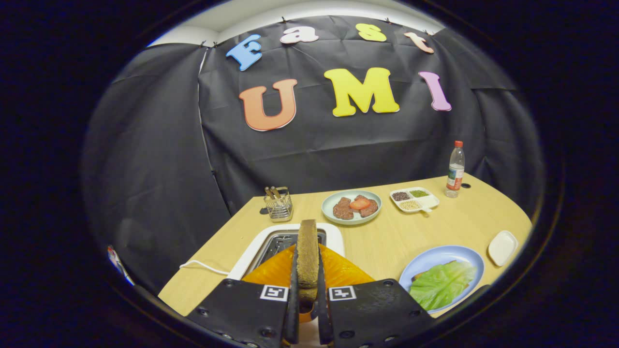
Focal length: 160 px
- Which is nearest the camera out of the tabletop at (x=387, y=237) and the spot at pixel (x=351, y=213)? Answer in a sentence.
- The tabletop at (x=387, y=237) is closest.
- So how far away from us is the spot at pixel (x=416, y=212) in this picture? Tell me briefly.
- Roughly 15.9 in.
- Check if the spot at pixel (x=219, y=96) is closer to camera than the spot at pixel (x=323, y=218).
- no
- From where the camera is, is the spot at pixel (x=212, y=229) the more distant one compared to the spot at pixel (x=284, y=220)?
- yes
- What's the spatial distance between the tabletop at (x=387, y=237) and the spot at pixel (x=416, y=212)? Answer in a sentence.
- It comes to 6.1 in.
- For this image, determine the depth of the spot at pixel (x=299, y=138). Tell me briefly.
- Estimated at 29.7 in.
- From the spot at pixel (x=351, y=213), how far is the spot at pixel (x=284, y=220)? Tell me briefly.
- Somewhere around 8.9 in.
